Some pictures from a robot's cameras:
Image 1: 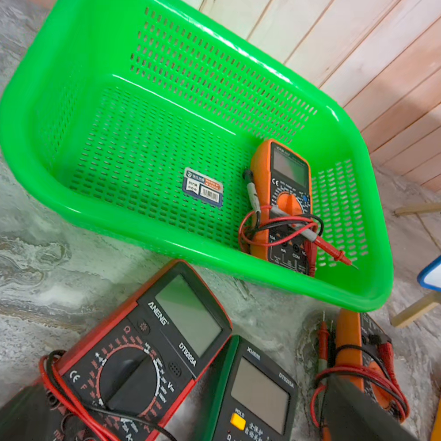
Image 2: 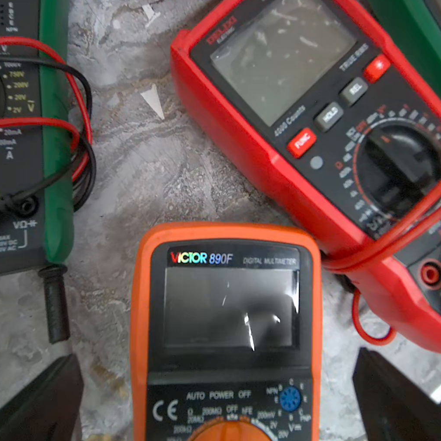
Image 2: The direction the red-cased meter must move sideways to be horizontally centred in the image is left.
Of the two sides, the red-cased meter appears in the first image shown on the left.
